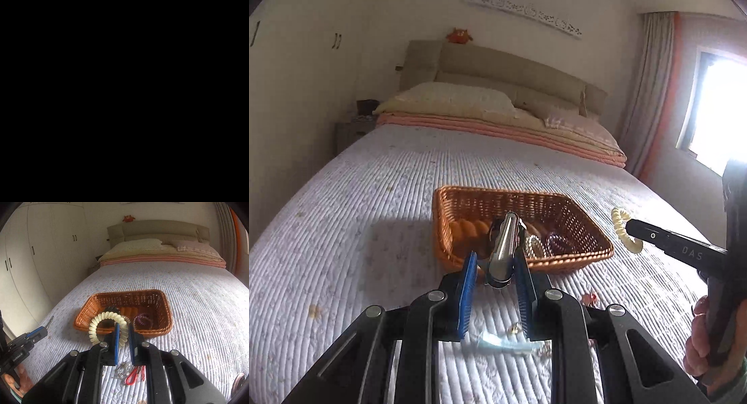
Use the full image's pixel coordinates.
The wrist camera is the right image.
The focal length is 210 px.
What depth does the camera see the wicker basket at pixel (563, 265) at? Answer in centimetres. about 28.1 centimetres
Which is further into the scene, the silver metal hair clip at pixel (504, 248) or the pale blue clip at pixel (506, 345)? the pale blue clip
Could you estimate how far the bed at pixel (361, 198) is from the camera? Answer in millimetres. about 362 millimetres
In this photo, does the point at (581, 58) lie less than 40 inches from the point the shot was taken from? no
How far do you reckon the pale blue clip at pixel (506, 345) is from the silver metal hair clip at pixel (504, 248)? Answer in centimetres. about 15.3 centimetres
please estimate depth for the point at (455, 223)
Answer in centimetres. about 35.9 centimetres
